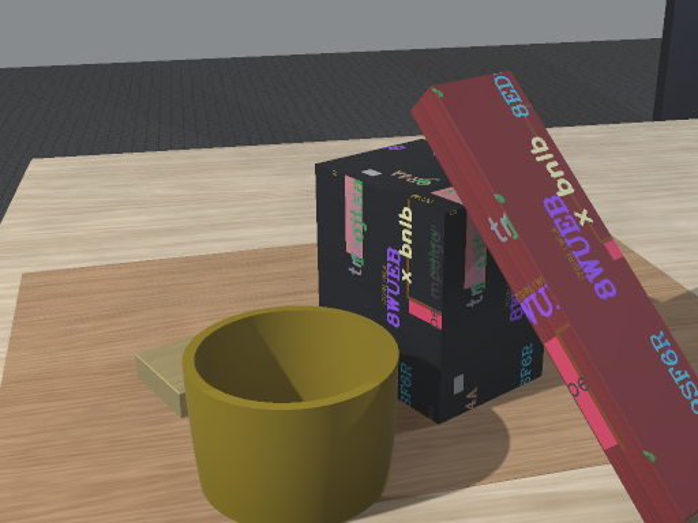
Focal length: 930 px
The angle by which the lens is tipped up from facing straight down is 67 deg.
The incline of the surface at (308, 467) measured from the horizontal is 87 deg.
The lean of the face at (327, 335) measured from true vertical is 1 deg.
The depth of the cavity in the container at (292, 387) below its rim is 5.2 centimetres.
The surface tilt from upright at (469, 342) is 0 deg.
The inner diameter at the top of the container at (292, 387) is 8.1 centimetres.
